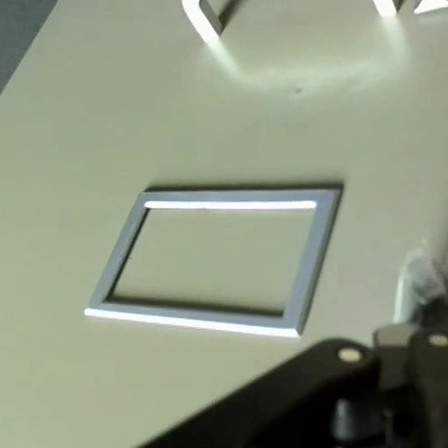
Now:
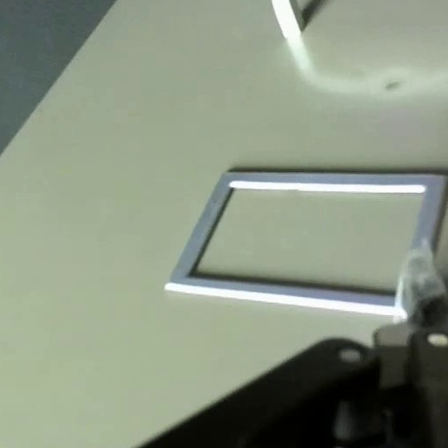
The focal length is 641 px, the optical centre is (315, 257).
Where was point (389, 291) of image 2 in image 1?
[280, 311]
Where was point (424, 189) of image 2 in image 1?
[315, 205]
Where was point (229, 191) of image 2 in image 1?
[144, 212]
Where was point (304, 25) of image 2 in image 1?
[221, 29]
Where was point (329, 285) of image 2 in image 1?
[228, 306]
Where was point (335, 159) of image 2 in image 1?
[241, 174]
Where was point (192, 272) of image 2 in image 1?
[108, 296]
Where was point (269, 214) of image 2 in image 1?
[180, 234]
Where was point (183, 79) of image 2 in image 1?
[111, 92]
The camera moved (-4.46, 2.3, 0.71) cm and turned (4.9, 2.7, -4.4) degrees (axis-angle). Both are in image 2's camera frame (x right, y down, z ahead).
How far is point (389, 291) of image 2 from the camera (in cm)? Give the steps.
Match in image 1: (280, 311)
Lens distortion: small
Corrected for the turn = (280, 311) rotated by (-4.9, -2.7, 4.4) degrees = (243, 363)
Parallax in x = 243 - 389 = -146 px
Pixels from centre = 243 - 315 = -72 px
Depth = (focal length * move right - pixels from centre * move ahead) / parallax = (641 * (-4.46) - (-72) * 0.71) / (-146) = (-2858.86 - (-51.12)) / (-146) = -2807.74 / (-146) = 19.2 cm
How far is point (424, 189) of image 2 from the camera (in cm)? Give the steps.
Match in image 1: (315, 205)
Lens distortion: small
Corrected for the turn = (315, 205) rotated by (-4.9, -2.7, 4.4) degrees = (287, 259)
Parallax in x = 287 - 424 = -137 px
Pixels from centre = 287 - 315 = -28 px
Depth = (focal length * move right - pixels from centre * move ahead) / parallax = (641 * (-4.46) - (-28) * 0.71) / (-137) = (-2858.86 - (-19.88)) / (-137) = -2838.98 / (-137) = 20.7 cm
